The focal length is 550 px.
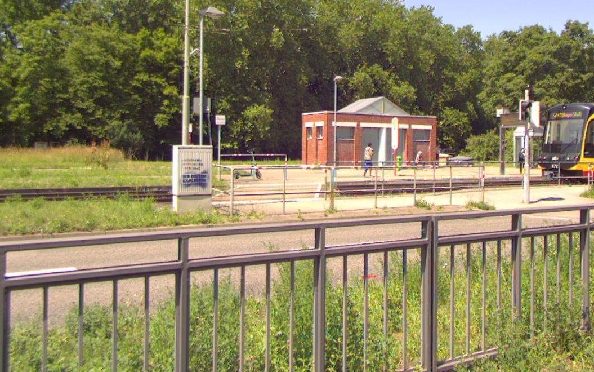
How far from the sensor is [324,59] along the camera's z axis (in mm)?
65727

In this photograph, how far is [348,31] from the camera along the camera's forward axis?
226ft

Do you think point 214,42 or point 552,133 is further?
point 214,42

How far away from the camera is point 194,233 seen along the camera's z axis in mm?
10140

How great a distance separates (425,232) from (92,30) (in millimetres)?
44973

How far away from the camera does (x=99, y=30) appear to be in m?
48.4

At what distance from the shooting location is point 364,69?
69.7 metres

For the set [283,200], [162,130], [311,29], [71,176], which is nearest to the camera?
[283,200]

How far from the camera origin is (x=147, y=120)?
5197cm

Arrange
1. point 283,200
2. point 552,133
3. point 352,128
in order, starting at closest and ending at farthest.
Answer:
point 283,200
point 552,133
point 352,128

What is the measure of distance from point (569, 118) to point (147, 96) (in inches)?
1512

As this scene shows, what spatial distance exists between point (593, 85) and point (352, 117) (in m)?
38.6

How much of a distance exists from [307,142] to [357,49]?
137ft

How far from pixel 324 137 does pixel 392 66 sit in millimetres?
41342

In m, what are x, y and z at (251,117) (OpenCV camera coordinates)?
(-4.40, -6.36, 53.47)

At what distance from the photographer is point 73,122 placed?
46.0 meters

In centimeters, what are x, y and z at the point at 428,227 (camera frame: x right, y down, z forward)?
(252, 78, 1065)

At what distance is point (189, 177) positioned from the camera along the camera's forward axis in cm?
1154

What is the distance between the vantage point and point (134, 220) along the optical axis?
10.6 metres

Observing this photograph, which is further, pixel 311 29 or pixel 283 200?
pixel 311 29

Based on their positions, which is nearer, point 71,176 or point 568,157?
point 71,176

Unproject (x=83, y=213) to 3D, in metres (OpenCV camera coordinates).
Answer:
(-3.87, 0.48, 10.29)

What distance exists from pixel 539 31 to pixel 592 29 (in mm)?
6320
